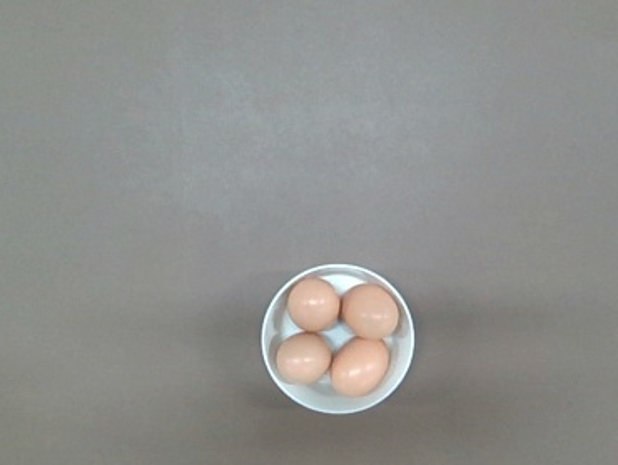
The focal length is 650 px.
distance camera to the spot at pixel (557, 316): 21.3 inches
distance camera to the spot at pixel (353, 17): 21.1 inches
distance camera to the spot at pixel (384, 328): 19.5 inches
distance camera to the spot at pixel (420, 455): 21.7 inches
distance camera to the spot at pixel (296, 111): 21.3 inches
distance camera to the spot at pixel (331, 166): 21.3 inches
